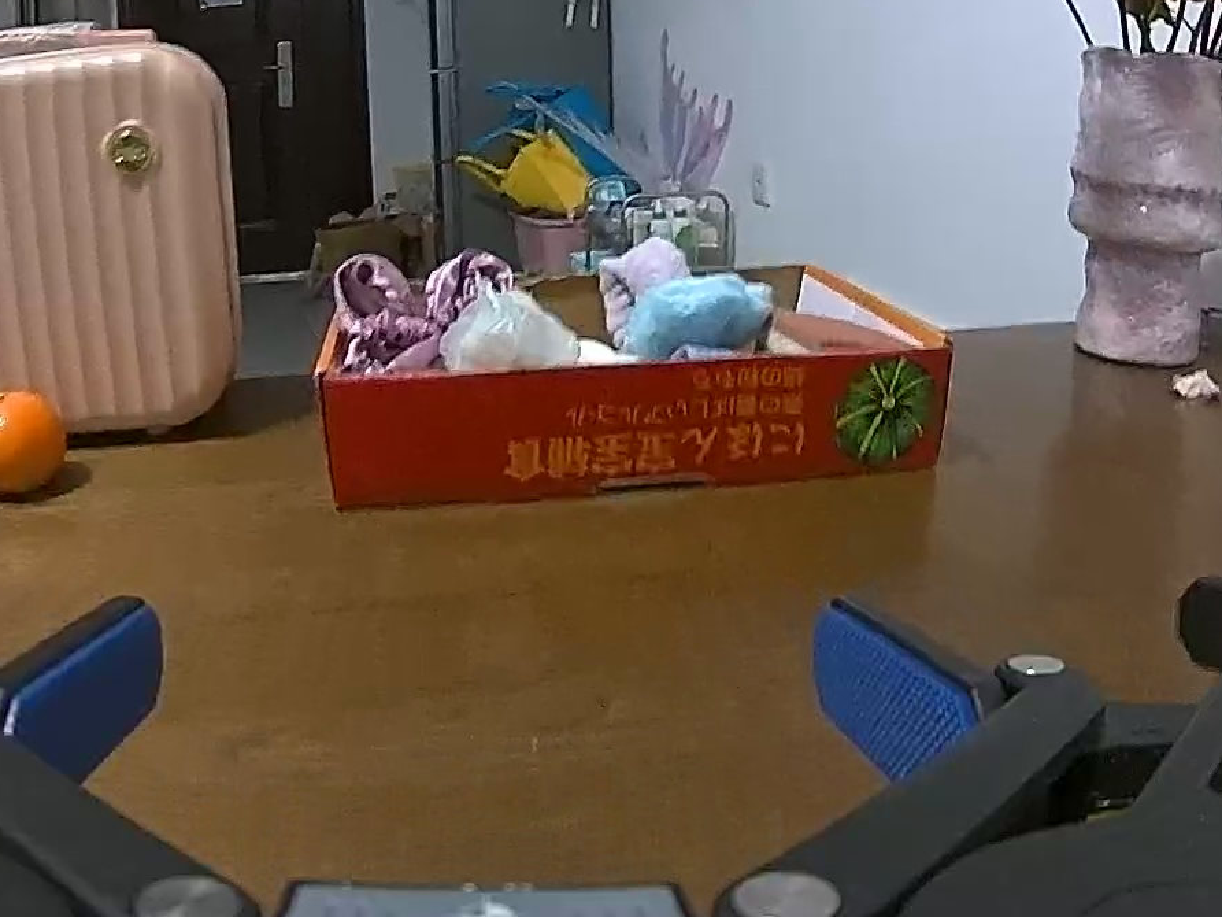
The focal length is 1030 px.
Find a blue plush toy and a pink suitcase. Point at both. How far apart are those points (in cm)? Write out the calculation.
Blue plush toy: at (719, 311), depth: about 57.7 cm
Pink suitcase: at (4, 206), depth: about 55.6 cm
Difference across the image: about 42.4 cm
Depth difference = 57.7 - 55.6 = 2.1 cm
Distance = sqrt(difference across the image^2 + depth difference^2) = sqrt(42.4^2 + 2.1^2) = 42.5 cm
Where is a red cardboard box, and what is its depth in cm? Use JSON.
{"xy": [415, 435], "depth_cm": 50.2}
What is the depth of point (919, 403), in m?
0.516
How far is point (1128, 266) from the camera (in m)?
0.684
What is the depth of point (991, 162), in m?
1.253
